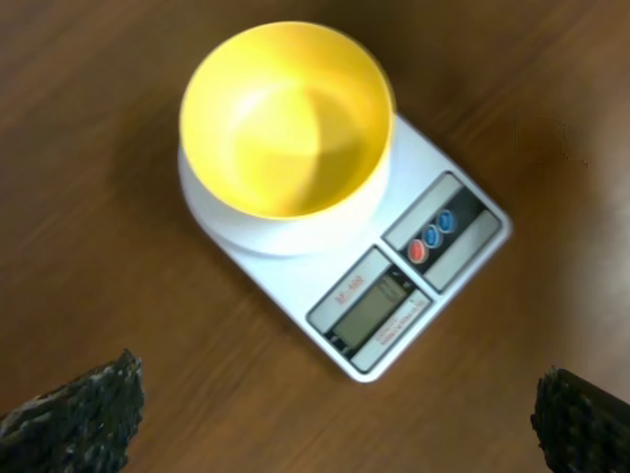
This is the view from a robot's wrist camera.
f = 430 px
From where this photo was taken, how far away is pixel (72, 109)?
around 35.3 centimeters
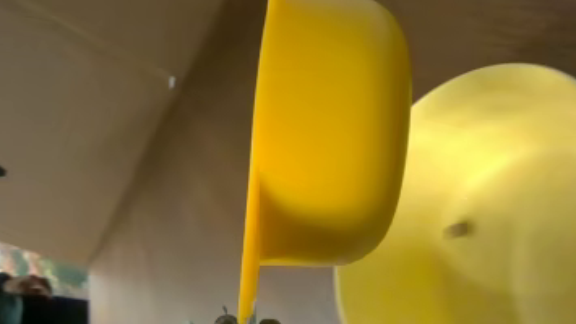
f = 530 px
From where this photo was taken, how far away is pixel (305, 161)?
around 10.7 centimeters
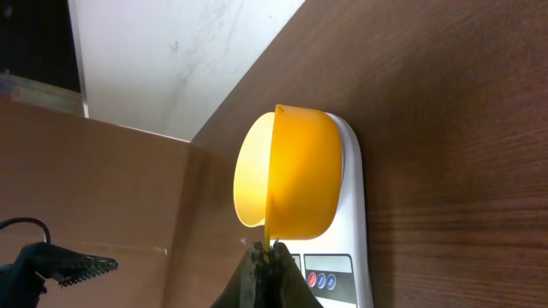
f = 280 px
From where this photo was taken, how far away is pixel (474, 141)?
around 19.0 centimeters
